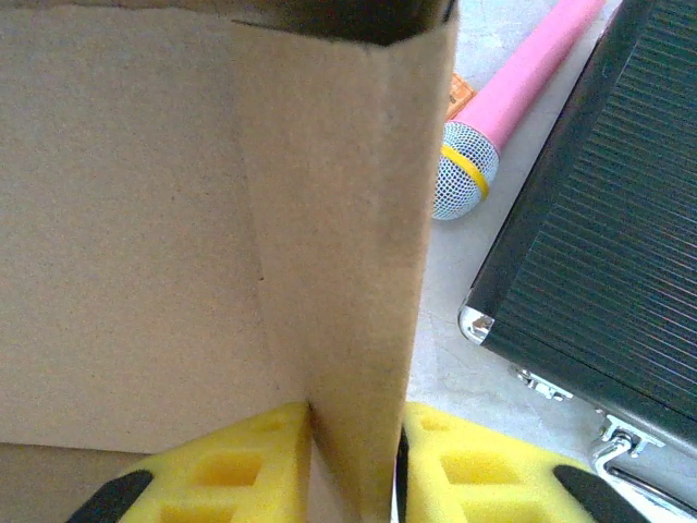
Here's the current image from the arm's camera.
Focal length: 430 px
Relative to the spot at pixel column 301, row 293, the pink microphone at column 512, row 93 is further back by 16.7 centimeters.
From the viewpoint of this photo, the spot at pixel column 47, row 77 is 7.8 centimeters away.
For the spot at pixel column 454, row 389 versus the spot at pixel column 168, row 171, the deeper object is the spot at pixel column 454, row 389.
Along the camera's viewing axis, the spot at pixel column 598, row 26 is 26.2 centimeters out.
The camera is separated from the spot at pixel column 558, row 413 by 25.3 centimeters.
